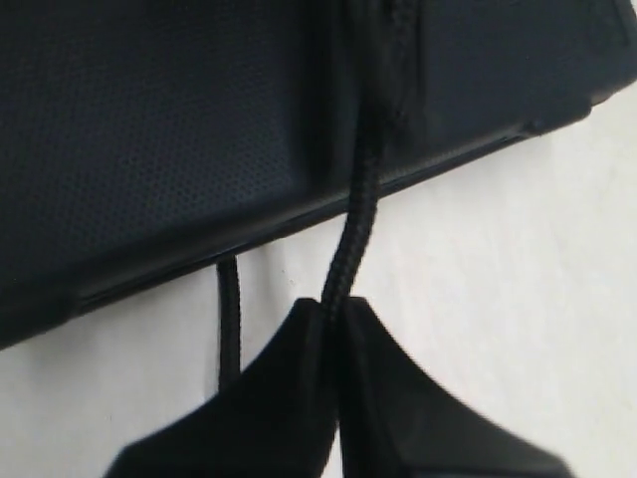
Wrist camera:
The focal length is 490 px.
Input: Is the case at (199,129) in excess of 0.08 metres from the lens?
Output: yes
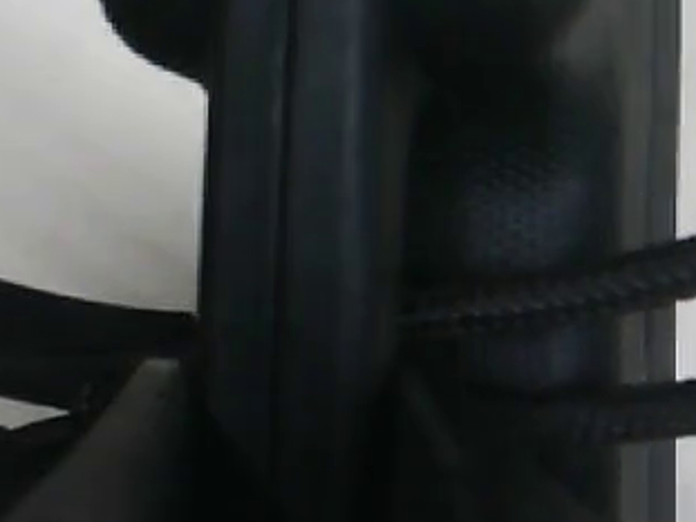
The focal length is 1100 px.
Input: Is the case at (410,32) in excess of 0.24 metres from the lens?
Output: no
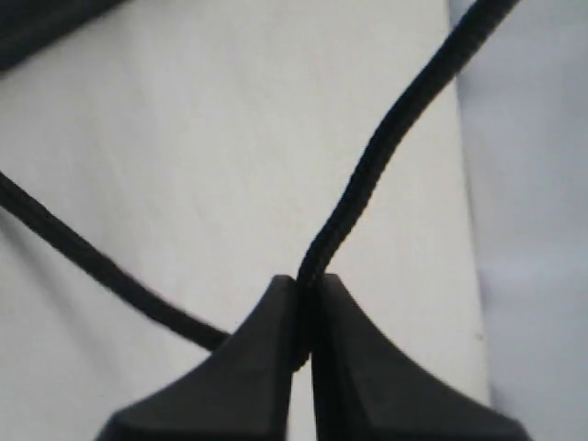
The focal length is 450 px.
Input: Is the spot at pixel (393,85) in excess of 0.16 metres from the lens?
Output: yes
